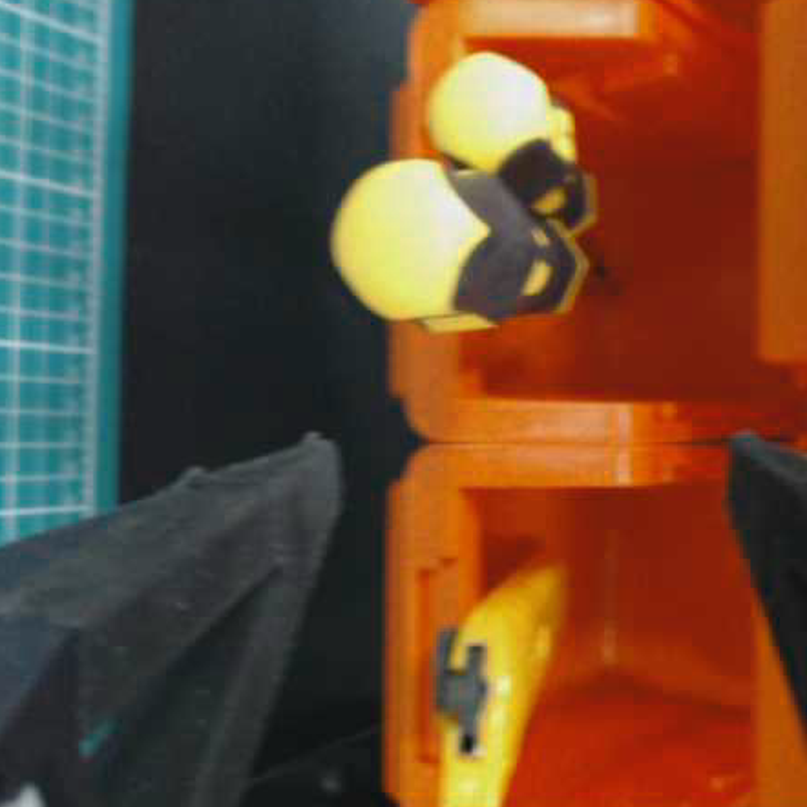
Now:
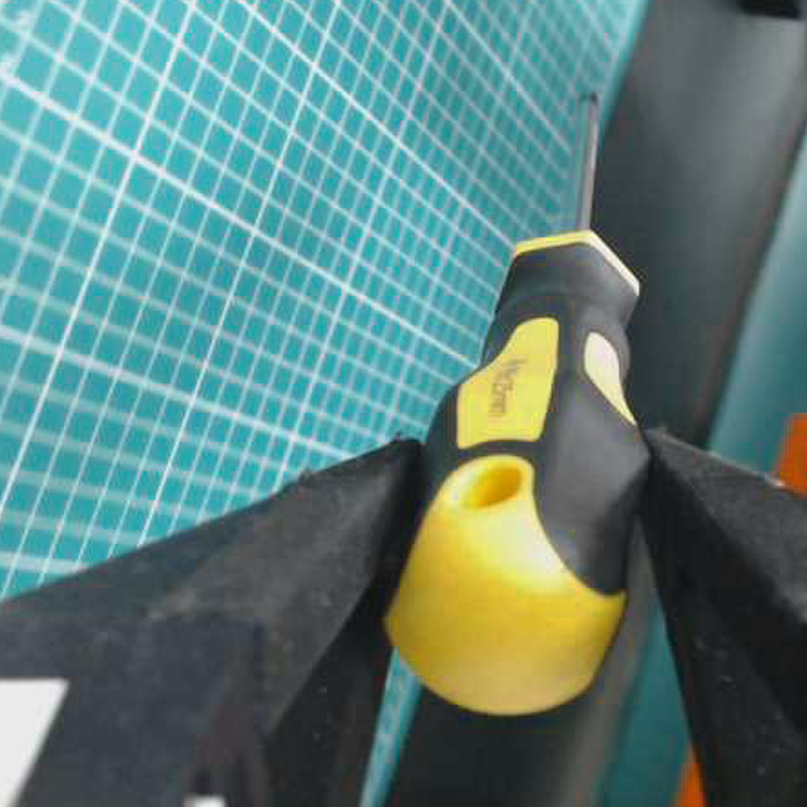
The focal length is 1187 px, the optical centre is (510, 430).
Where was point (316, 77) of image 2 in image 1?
out of view
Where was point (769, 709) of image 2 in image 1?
on the gripper
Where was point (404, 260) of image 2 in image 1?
out of view
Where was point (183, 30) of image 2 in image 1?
out of view
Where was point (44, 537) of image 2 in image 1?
out of view
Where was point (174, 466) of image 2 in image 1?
out of view
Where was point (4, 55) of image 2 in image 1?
out of view
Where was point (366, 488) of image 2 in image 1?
on the gripper
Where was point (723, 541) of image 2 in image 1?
on the gripper
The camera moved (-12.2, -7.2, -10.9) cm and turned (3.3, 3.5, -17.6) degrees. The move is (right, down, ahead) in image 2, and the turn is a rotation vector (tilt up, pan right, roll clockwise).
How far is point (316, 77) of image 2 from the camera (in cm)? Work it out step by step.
In image 1: out of view, so can't triangulate
Depth: about 32.4 cm
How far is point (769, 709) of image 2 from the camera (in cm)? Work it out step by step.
In image 1: it moves with the camera, so can't triangulate
Depth: about 10.6 cm
